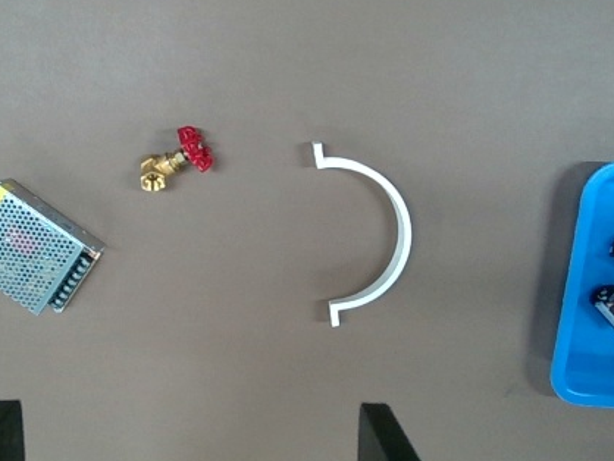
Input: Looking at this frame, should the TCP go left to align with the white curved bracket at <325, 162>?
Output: no
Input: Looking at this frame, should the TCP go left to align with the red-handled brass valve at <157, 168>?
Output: yes
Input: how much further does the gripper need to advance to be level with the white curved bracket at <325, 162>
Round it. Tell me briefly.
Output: 17 inches more.
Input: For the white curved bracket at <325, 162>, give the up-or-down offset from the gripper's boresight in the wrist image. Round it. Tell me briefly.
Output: Approximately 3 inches up.
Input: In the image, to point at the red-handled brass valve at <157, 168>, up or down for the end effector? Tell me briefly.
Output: Go up to aim at the red-handled brass valve at <157, 168>.
